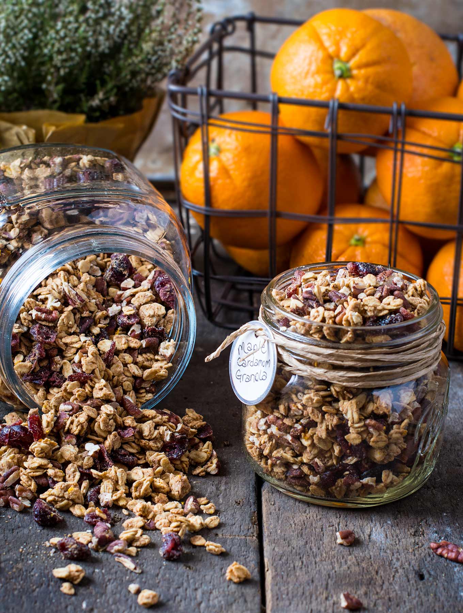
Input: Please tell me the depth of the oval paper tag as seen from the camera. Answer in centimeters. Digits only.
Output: 43.9
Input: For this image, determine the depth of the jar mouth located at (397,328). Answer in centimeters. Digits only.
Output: 41.0
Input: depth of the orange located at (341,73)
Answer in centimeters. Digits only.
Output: 54.2
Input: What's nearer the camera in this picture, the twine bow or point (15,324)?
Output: twine bow
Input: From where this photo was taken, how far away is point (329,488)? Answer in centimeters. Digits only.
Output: 43.0
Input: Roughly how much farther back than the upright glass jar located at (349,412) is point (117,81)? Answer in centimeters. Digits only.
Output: 26.3
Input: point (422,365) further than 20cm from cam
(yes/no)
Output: Yes
